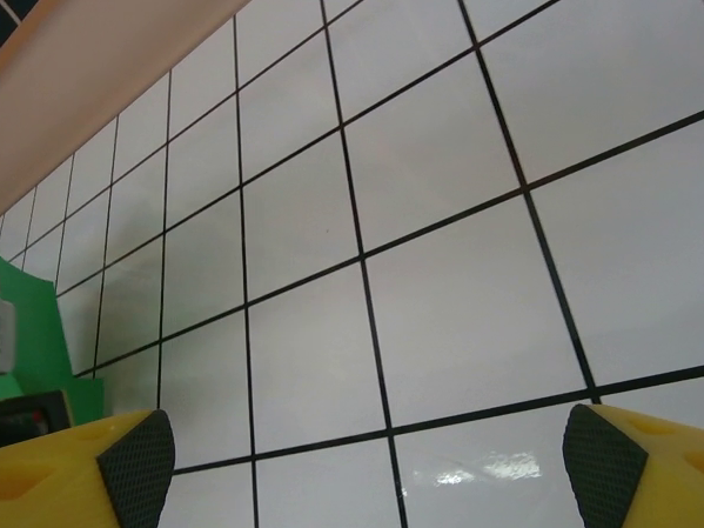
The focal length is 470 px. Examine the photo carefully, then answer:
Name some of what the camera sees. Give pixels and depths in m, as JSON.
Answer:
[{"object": "white bench", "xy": [429, 209], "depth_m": 0.261}, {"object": "beige wall", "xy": [100, 45], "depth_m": 0.497}]

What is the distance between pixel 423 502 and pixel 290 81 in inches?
12.11

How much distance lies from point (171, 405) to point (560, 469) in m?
0.272

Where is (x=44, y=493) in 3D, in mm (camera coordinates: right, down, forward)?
(-41, 31, 63)

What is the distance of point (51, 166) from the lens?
626 millimetres

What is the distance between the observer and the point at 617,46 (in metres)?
0.222

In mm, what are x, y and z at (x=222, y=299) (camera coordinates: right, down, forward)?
(-96, 26, 345)

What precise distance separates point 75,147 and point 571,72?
593 millimetres

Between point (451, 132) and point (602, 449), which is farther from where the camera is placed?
point (451, 132)

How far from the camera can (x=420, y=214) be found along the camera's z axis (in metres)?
0.263

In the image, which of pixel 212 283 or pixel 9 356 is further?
pixel 212 283

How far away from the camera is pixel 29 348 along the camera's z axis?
0.341 metres

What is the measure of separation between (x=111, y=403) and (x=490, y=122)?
371 mm

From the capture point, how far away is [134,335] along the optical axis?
400 millimetres

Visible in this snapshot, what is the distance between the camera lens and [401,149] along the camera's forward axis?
0.284 m

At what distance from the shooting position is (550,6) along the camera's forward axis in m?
0.249

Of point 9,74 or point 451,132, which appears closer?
point 451,132

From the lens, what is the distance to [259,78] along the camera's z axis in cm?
39.4
